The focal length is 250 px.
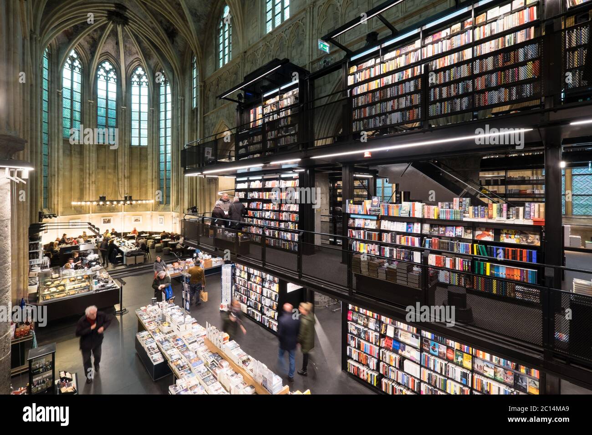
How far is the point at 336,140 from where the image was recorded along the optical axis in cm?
709

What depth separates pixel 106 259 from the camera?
13.3 meters

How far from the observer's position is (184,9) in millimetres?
14719

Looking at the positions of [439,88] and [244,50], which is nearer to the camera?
[439,88]

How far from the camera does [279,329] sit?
531cm

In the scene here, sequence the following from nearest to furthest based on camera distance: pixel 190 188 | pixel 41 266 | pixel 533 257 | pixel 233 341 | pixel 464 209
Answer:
pixel 533 257
pixel 464 209
pixel 233 341
pixel 41 266
pixel 190 188

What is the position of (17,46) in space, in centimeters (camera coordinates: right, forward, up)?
(-613, 548, 378)

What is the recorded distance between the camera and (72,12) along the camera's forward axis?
15555 mm

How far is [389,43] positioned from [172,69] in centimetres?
2076

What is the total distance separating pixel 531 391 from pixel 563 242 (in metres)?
2.18

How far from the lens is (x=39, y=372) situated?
13.9ft

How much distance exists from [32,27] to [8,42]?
32.3 ft

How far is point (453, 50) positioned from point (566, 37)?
3.72 ft

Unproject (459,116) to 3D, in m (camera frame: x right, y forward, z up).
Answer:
(3.89, 5.91, 2.40)

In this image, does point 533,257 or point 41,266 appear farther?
point 41,266

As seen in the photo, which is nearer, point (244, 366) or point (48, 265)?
point (244, 366)

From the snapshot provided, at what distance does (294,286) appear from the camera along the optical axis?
7.55m

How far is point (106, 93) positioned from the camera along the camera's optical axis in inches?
798

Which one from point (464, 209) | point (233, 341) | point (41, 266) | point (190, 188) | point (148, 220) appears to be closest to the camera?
point (464, 209)

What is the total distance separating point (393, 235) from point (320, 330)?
4177mm

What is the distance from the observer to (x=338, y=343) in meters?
6.90

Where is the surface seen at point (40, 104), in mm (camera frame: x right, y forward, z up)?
(-14025, 13617, 6182)

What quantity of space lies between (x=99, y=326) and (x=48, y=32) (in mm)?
20107
